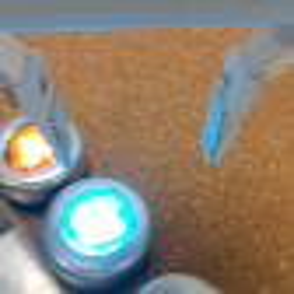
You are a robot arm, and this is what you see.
the blue light at column 96, row 222, width
[A] 8 cm
[B] 3 cm
[C] 4 cm
[D] 1 cm
C
